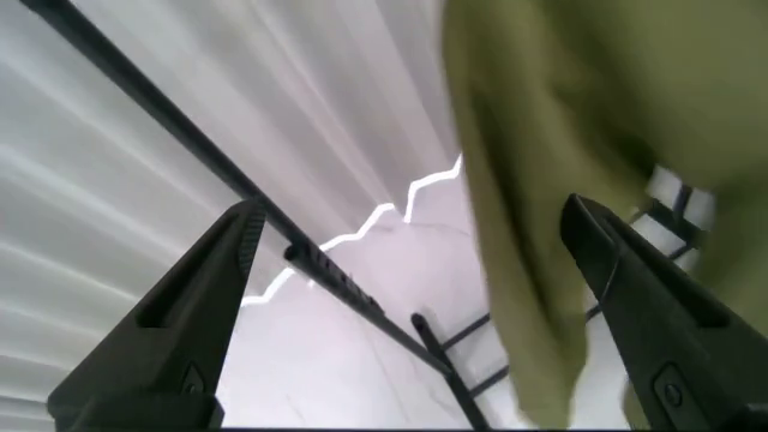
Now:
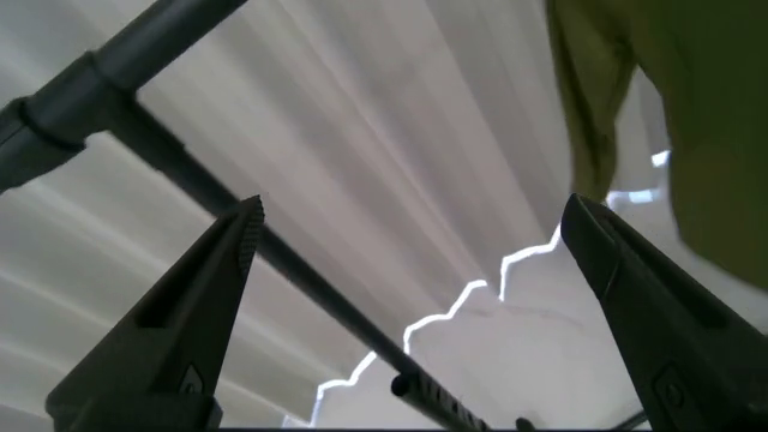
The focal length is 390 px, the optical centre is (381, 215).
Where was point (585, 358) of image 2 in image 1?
[470, 262]
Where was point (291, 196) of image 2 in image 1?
[195, 107]
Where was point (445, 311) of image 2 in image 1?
[355, 231]
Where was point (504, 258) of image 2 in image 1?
[412, 183]
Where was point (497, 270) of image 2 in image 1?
[405, 194]
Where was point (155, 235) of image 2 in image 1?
[39, 143]
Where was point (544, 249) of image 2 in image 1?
[448, 175]
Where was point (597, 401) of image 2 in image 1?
[477, 295]
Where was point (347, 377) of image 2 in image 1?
[261, 293]
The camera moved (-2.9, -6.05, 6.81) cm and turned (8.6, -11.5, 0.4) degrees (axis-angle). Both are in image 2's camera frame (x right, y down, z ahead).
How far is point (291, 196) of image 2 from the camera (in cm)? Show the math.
Match in image 1: (195, 107)
Lens distortion: small
Without the rotation = (195, 107) rotated by (-8.6, 11.5, -0.4) degrees = (287, 174)
Parallax in y = 174 - 196 = -22 px
Pixels from centre = 174 - 215 = -41 px
Depth = (focal length * move down - pixels from centre * move ahead) / parallax = (390 * (-6.05) - (-41) * 6.81) / (-22) = (-2359.5 - (-279.21)) / (-22) = -2080.29 / (-22) = 94.6 cm
